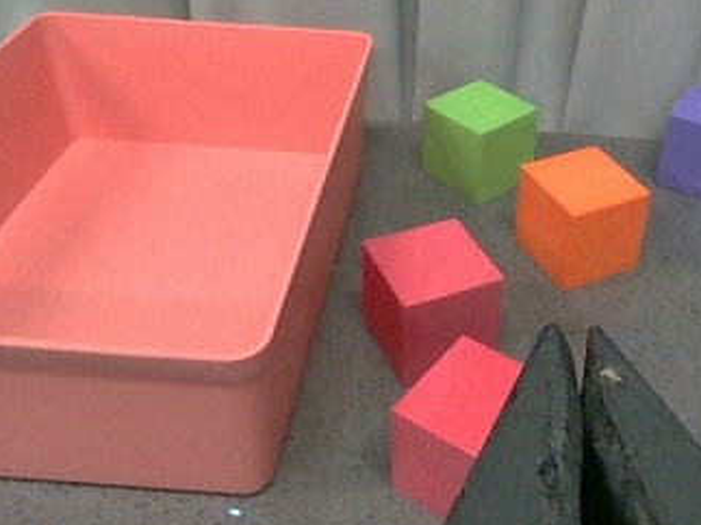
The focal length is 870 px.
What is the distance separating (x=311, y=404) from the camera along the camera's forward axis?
0.481m

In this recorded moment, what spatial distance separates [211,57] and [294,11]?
8.5 cm

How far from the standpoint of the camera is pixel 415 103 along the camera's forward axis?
708 mm

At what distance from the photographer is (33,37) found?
25.00 inches

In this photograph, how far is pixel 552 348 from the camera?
0.302 feet

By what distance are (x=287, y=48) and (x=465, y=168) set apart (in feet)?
0.509

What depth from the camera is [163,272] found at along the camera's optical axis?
1.874 ft

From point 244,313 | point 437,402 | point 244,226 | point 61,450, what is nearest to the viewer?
point 437,402

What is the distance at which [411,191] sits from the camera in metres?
0.642

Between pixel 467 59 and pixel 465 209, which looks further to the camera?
pixel 467 59

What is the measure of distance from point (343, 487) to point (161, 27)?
36.9cm

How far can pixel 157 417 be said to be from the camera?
1.294 feet

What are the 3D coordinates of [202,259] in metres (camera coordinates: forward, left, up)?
(0.582, 0.094, 0.003)

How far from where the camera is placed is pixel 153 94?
0.672 meters

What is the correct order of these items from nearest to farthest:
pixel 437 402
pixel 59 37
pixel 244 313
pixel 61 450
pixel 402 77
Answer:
pixel 437 402 → pixel 61 450 → pixel 244 313 → pixel 59 37 → pixel 402 77

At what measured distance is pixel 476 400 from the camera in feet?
1.294

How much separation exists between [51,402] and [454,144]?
0.330 meters

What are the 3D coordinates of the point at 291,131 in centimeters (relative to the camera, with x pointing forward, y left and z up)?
(67.2, 4.4, 10.1)

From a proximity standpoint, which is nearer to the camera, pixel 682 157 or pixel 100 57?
pixel 682 157

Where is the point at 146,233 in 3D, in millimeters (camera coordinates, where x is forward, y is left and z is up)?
(606, 134, 21)

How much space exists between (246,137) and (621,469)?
0.627 m

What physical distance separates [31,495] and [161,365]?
127mm

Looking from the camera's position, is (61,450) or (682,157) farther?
(682,157)
